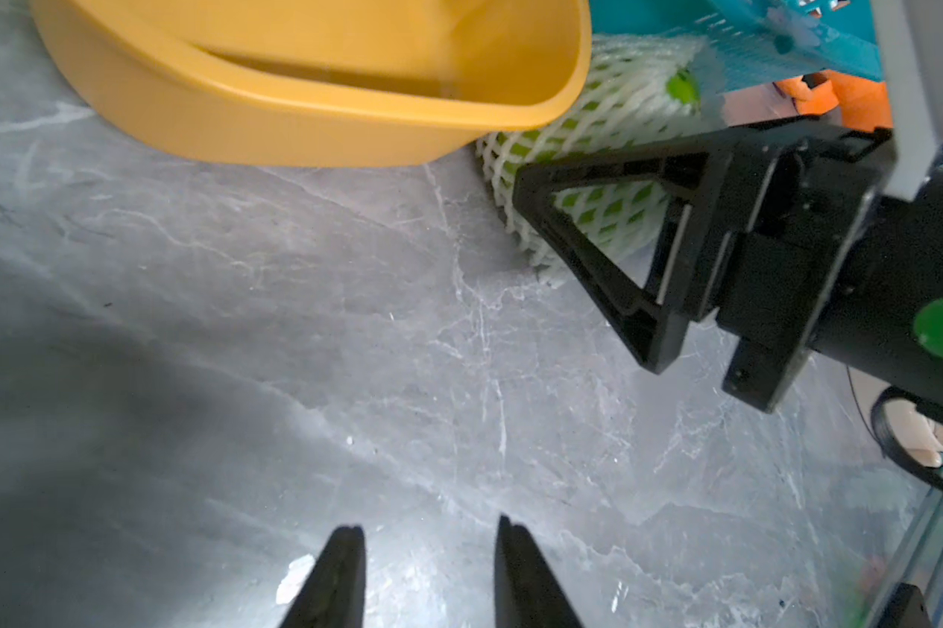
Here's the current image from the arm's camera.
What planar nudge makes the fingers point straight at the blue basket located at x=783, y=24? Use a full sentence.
Aligning the claw with the blue basket in the gripper's own frame takes 11.9 centimetres right and 8.1 centimetres up.

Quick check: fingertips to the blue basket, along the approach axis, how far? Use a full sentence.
The approach-axis offset between the TCP and the blue basket is 12.7 centimetres.

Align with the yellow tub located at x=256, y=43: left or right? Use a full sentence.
Horizontally, the yellow tub is offset from the gripper to the left.

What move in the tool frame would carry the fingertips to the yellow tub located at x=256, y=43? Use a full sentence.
In the gripper's own frame, the offset from the fingertips to the yellow tub located at x=256, y=43 is 6.1 centimetres left, 7.5 centimetres up and 11.9 centimetres forward.

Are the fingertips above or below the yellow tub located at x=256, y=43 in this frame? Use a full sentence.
The fingertips appear below the yellow tub located at x=256, y=43 in the frame.

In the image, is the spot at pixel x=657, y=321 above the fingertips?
Yes.

